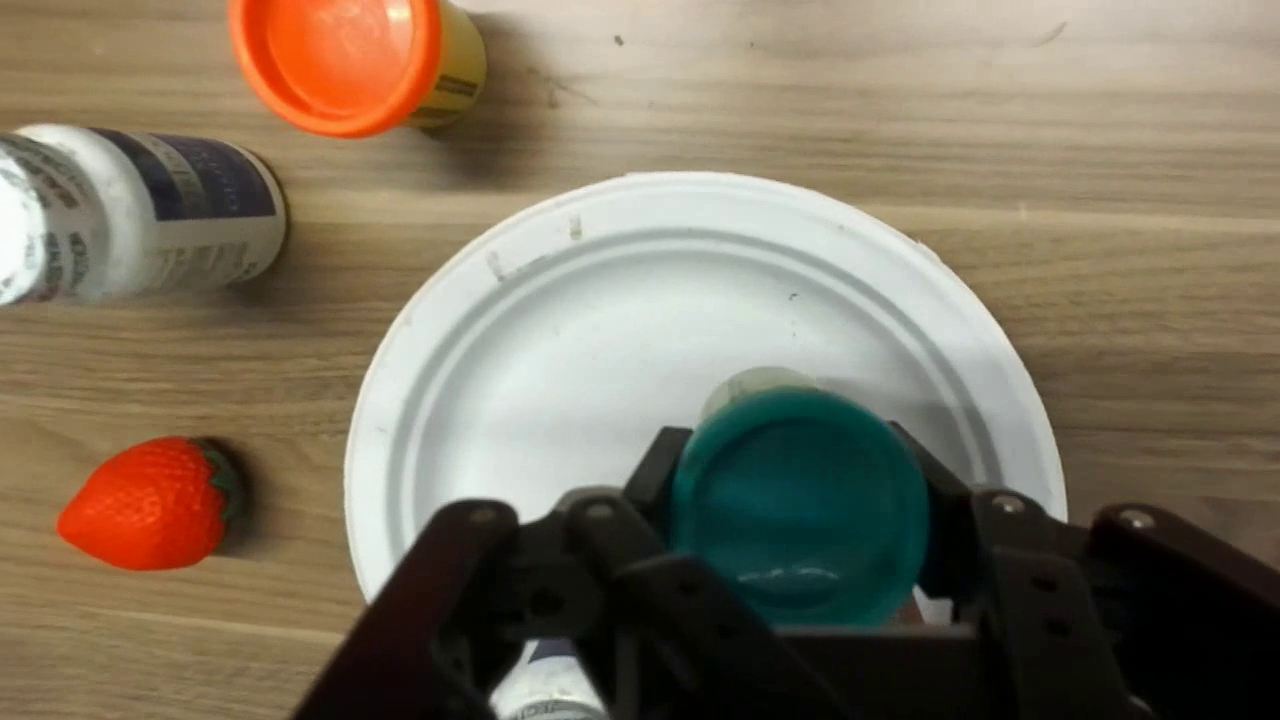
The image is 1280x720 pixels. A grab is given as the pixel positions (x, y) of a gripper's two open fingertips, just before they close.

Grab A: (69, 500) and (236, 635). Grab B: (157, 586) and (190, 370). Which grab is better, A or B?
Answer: B

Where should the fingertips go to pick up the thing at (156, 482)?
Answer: [[140, 409], [239, 573]]

